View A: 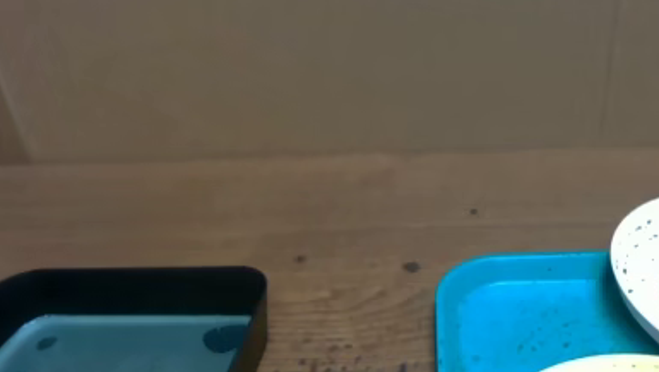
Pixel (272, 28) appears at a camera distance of 59.8 centimeters.
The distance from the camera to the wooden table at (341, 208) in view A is 52.3 centimeters.
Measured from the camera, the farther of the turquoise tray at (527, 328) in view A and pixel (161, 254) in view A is pixel (161, 254) in view A.
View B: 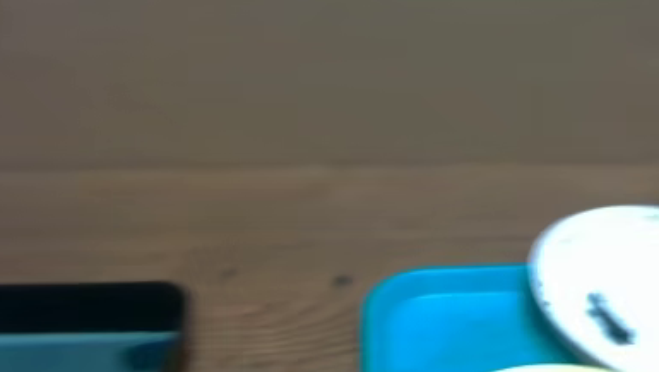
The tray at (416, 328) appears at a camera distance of 36.3 centimeters.
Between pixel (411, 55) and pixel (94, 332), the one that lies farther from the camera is pixel (411, 55).
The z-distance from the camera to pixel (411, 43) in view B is 57.4 centimeters.
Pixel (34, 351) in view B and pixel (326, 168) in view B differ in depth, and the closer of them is pixel (34, 351) in view B.
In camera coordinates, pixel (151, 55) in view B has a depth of 60.8 centimeters.
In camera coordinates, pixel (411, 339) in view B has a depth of 35.5 centimeters.
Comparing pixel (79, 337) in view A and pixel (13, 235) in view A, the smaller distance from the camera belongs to pixel (79, 337) in view A.
